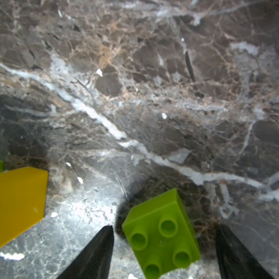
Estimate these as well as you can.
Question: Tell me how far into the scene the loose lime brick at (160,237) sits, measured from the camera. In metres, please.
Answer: About 0.079 m.

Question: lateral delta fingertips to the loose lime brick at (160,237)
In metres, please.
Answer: Left by 0.001 m.

